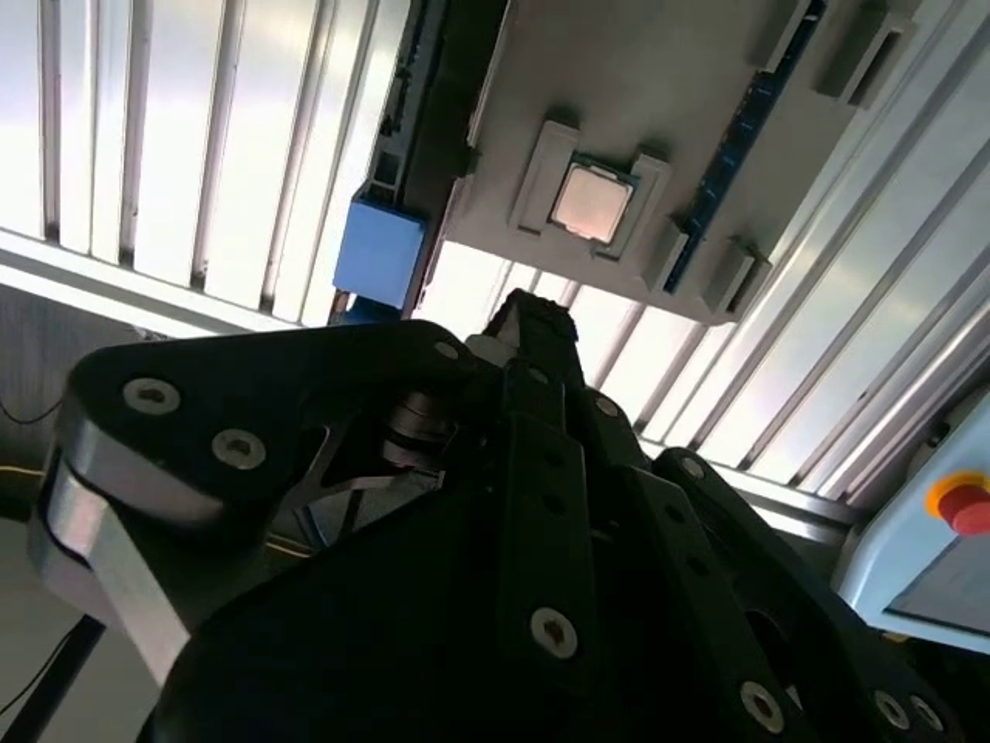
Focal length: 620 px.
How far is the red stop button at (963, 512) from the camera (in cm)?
36.7
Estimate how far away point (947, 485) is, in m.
0.361
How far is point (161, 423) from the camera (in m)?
0.073
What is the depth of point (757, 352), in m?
0.364
